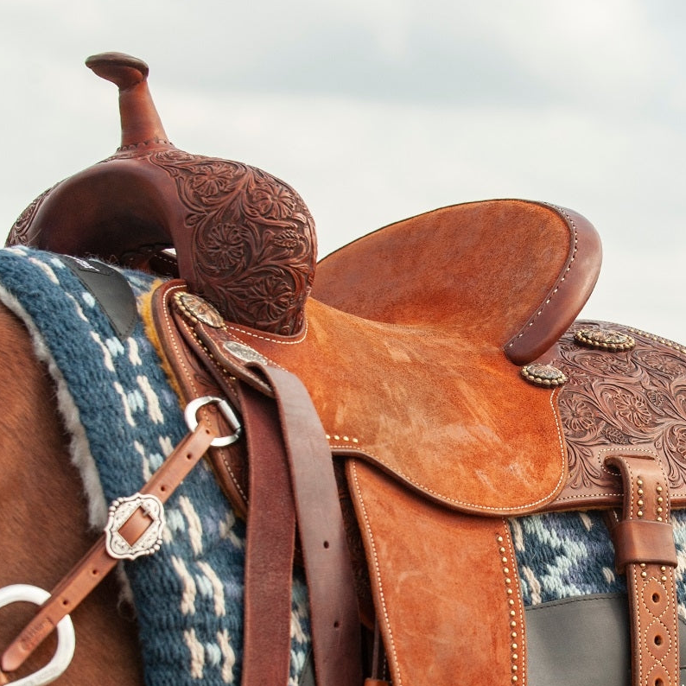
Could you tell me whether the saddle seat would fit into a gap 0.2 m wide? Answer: No
